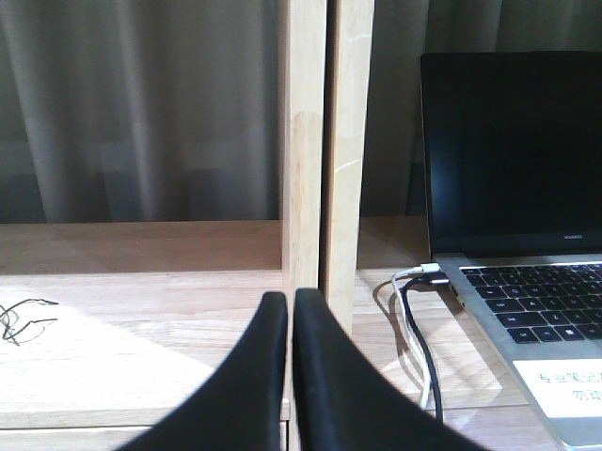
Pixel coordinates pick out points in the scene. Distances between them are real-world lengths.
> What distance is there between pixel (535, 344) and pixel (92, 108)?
56.1 centimeters
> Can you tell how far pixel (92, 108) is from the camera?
61.1 centimeters
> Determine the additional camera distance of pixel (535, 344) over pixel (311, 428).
29.0 centimeters
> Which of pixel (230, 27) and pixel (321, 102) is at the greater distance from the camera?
pixel (230, 27)
